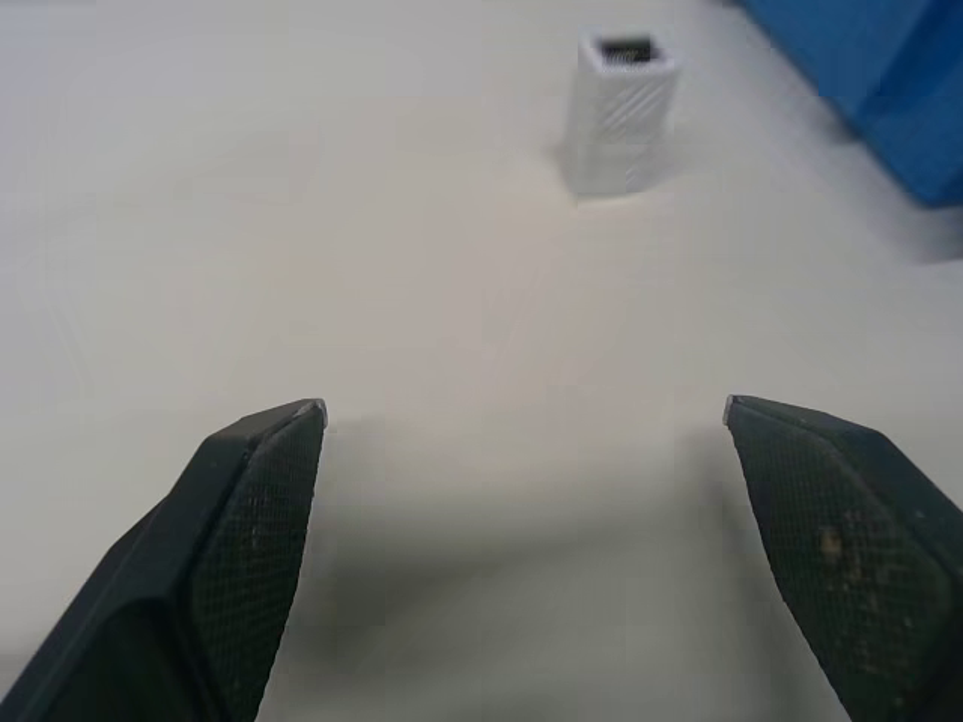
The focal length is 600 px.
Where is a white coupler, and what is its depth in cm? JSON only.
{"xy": [617, 94], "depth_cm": 14.0}
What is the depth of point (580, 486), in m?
0.109
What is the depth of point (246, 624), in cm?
6.8
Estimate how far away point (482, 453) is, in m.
0.113
